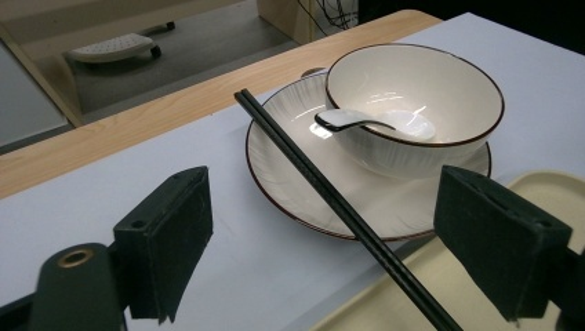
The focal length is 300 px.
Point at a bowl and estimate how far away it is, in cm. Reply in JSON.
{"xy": [391, 80], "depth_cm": 24.4}
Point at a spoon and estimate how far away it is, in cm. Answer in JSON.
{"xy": [348, 120], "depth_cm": 15.6}
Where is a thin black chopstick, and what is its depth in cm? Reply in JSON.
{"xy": [422, 297], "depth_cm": 14.5}
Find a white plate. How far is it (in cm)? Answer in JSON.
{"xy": [392, 203], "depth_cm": 21.5}
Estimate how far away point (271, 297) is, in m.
0.185
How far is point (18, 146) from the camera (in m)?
1.109
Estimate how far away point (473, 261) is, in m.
0.081
